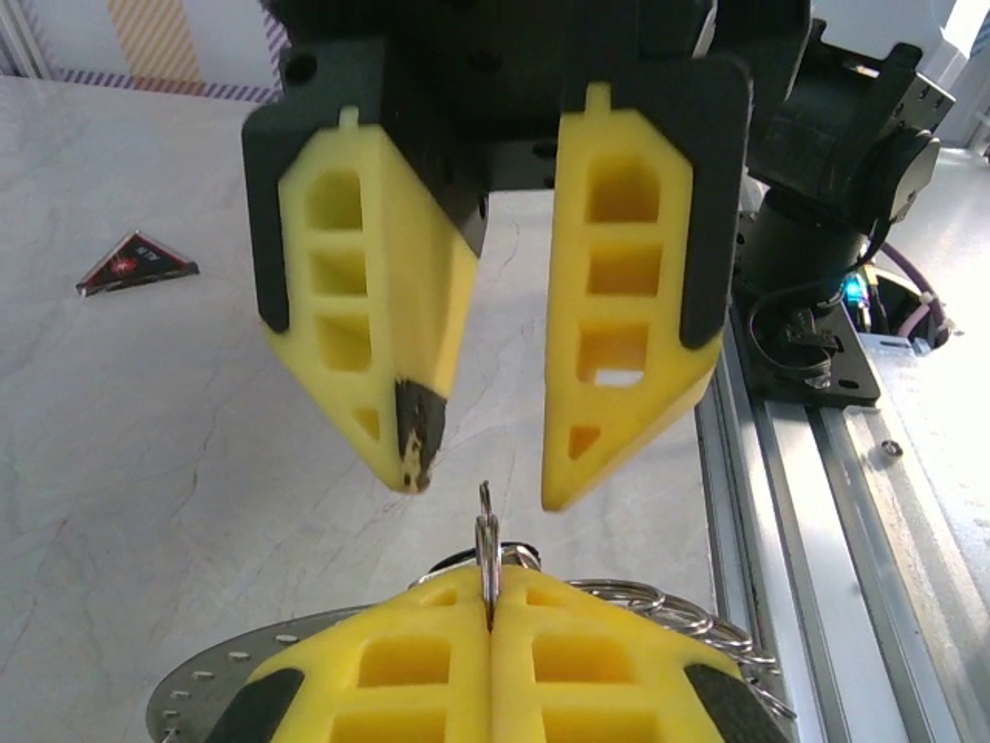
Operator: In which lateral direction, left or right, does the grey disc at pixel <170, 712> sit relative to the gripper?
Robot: Left.
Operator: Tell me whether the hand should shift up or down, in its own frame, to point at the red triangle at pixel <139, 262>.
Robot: In the gripper's own frame, the vertical direction toward the red triangle at pixel <139, 262> is down.
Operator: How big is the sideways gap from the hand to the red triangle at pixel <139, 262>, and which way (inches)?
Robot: For the red triangle at pixel <139, 262>: 8.8 inches left.
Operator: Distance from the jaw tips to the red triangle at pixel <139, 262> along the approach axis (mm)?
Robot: About 316 millimetres, forward only.
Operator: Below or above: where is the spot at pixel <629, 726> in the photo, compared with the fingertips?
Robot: In the photo, the spot at pixel <629, 726> is below the fingertips.
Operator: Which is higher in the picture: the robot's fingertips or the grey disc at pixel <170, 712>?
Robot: In the picture, the robot's fingertips appear higher than the grey disc at pixel <170, 712>.
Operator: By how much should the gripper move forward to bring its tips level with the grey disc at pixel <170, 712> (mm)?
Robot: Around 65 millimetres to go.
